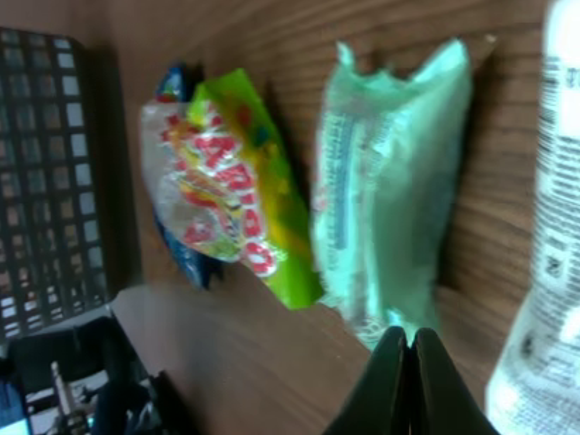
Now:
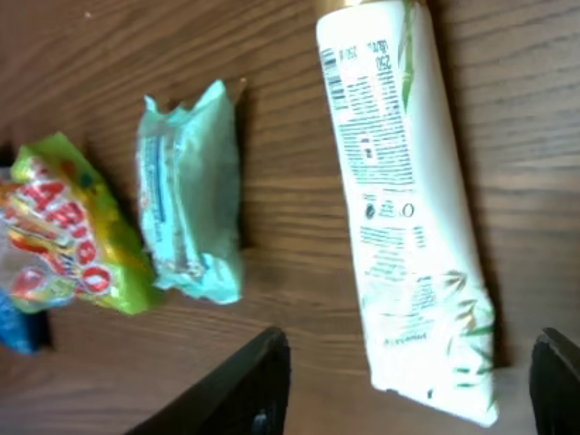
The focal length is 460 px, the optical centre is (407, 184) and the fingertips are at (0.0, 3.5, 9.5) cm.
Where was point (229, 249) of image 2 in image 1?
[424, 302]
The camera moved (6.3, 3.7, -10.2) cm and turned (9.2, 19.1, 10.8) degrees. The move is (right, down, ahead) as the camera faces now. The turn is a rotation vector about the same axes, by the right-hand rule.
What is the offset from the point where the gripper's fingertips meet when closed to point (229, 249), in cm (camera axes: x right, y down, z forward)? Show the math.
Match in image 1: (424, 302)
Lens distortion: small
With the camera's turn undone = (424, 302) rotated by (-9.2, -19.1, -10.8) degrees = (296, 401)
Shift in y = 401 - 249 = 152 px
Pixels from centre = 401 - 184 = 217 px
Depth = (focal length * move down - pixels from centre * move ahead) / shift = (460 * 3.7 - 217 * (-10.2)) / 152 = (1702 - (-2213.4)) / 152 = 3915.4 / 152 = 25.8 cm
Right of the camera = (x - centre x) * depth / focal length = (229 - 407) * 25.8 / 460 = -10.0 cm
Down from the camera = (y - centre y) * depth / focal length = (249 - 184) * 25.8 / 460 = 3.6 cm
From the fingertips = (right, down, depth) - fingertips = (-10.0, 3.6, 25.8) - (0.0, 3.5, 9.5) = (-10.0, 0.1, 16.3) cm
Would closing now pinch that exact spot? no
